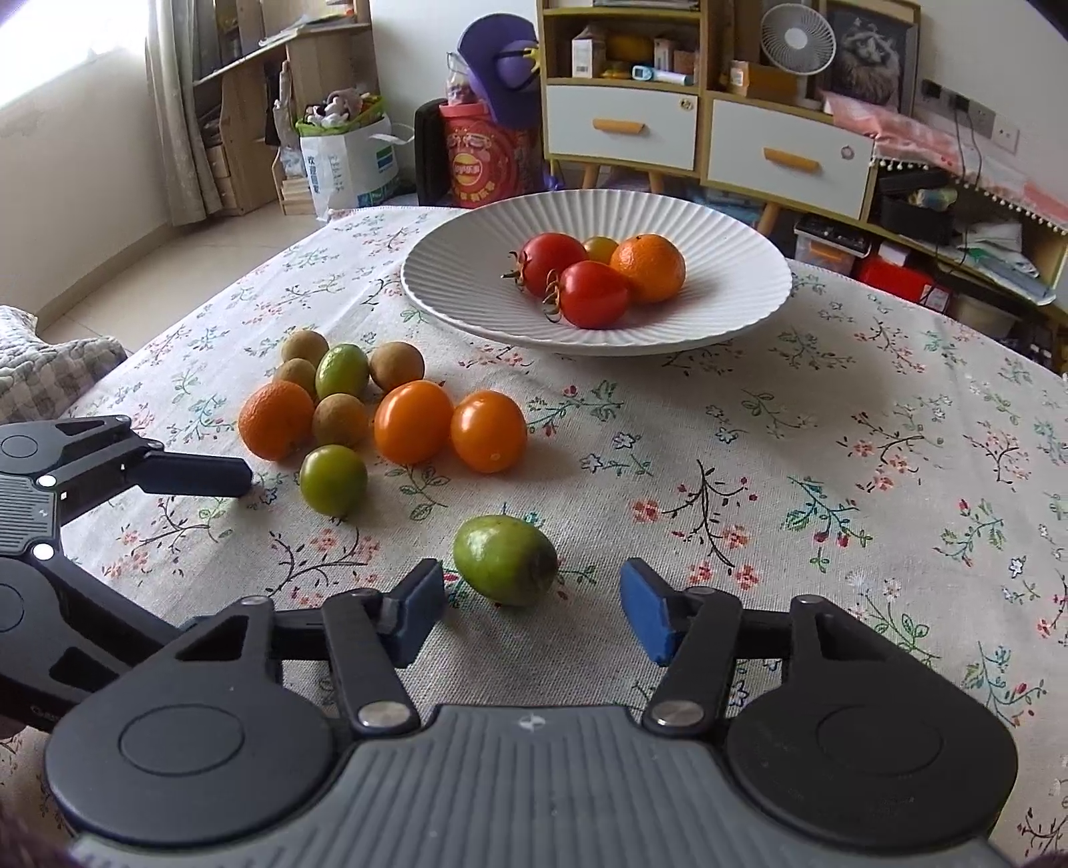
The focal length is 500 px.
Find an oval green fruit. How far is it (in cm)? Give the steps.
Position in the image: (505, 559)
Edges: (459, 526), (549, 589)
Size in the image = √((549 − 459)² + (589 − 526)²) = 110 px
True size ≈ 3.3 cm
Depth = focal length × true size / size in the image = 500 × 3.3 / 110 = 15.0 cm
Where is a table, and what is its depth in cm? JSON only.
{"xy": [868, 427], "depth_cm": 20.3}
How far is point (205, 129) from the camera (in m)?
1.412
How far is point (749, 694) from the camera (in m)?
0.128
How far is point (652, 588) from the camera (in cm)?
10.9
